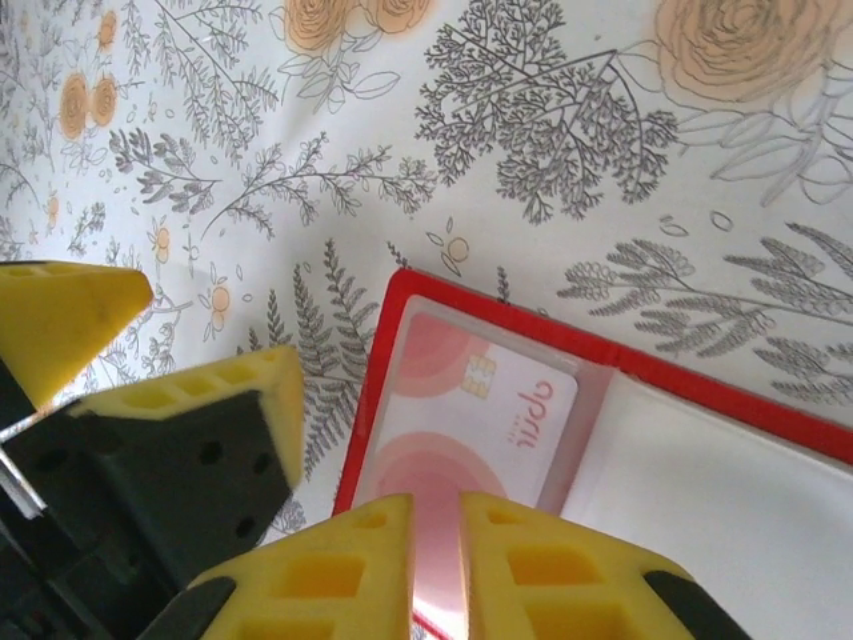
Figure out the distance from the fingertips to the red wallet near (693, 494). 71 mm
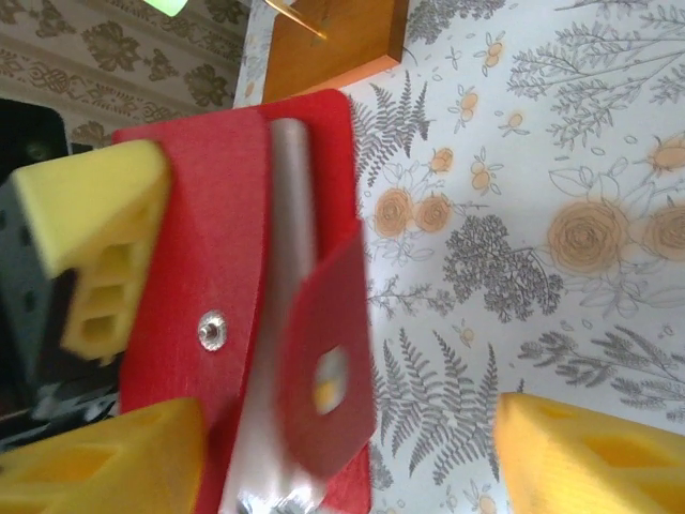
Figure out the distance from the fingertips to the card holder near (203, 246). 53 mm
